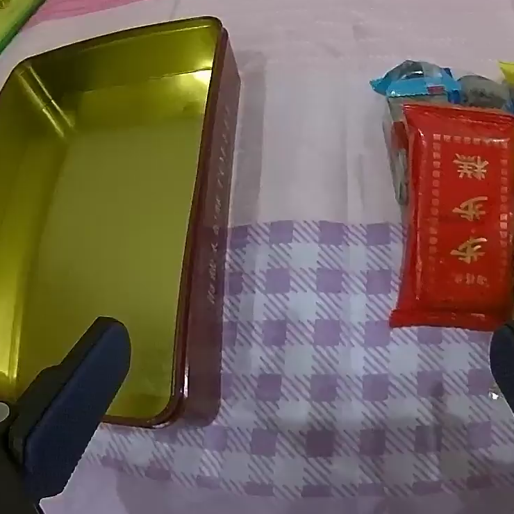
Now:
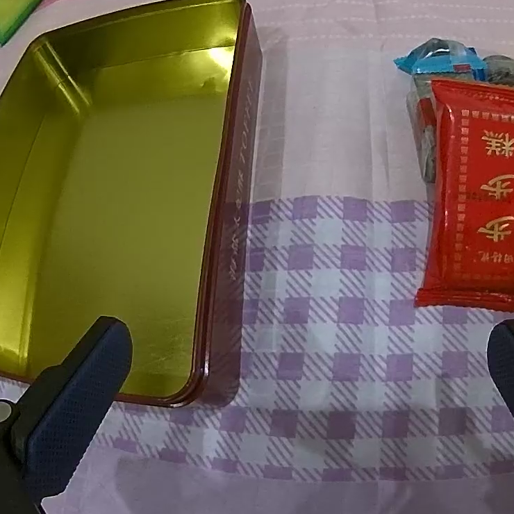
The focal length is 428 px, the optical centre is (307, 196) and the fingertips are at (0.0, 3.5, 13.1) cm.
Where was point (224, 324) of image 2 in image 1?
[204, 346]
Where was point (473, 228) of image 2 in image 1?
[446, 251]
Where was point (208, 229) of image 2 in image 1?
[186, 250]
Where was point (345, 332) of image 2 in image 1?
[322, 353]
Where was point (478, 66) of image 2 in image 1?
[452, 87]
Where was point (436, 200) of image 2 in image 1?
[410, 223]
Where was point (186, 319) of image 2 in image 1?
[166, 341]
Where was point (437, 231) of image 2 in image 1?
[410, 254]
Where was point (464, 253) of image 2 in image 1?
[437, 275]
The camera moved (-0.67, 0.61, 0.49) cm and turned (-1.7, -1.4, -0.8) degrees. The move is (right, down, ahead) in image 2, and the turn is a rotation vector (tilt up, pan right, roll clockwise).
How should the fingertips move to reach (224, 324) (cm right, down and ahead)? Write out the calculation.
Same point in image 1: (204, 346)
Lens distortion: too large to triangulate
Depth by eye ≈ 17.5 cm
Right of the camera ≈ -3.6 cm
Down from the camera ≈ 5.5 cm
From the fingertips = (right, down, depth) − fingertips = (-3.6, 5.5, 17.5) − (0.0, 3.5, 13.1) = (-3.6, 2.0, 4.4) cm
Would closing now pinch that exact spot? no
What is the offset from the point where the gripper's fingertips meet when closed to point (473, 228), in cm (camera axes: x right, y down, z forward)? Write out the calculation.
Same point in image 1: (446, 251)
Lens distortion: too large to triangulate
Depth by eye ≈ 18.3 cm
Right of the camera ≈ 7.5 cm
Down from the camera ≈ 1.5 cm
From the fingertips = (right, down, depth) − fingertips = (7.5, 1.5, 18.3) − (0.0, 3.5, 13.1) = (7.5, -2.0, 5.2) cm
Would closing now pinch that exact spot? no
